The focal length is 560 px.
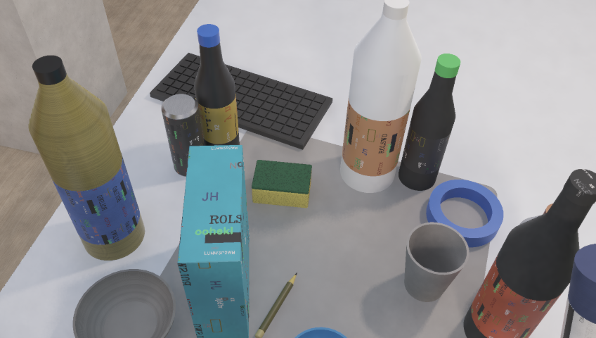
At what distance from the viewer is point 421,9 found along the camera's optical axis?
1223 mm

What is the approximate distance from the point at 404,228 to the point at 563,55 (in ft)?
1.865

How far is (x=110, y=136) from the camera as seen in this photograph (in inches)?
26.00

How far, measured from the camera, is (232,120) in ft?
2.843

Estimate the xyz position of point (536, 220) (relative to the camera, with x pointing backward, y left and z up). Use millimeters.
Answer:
(-568, -241, -52)

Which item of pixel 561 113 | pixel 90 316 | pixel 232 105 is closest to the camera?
pixel 90 316

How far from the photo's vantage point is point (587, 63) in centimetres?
110.9

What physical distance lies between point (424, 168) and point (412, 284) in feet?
0.623

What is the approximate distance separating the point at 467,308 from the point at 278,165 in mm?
337

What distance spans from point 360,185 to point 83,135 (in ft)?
1.379

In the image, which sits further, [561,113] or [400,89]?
[561,113]

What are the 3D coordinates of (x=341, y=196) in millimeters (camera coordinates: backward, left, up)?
(-873, -68, -43)

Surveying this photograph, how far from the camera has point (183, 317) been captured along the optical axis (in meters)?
0.734

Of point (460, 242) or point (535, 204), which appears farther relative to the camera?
point (535, 204)

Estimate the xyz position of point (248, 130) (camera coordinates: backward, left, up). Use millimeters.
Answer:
(-960, 85, 65)

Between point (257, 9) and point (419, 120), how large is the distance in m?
0.567

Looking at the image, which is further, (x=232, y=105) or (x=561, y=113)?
(x=561, y=113)

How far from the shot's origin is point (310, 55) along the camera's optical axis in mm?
1109

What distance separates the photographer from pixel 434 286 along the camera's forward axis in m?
0.713

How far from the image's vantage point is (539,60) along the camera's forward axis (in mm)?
1114

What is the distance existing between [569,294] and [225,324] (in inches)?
15.10

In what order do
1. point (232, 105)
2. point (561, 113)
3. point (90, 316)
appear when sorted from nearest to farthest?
point (90, 316) → point (232, 105) → point (561, 113)

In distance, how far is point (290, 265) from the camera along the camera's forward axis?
0.790m
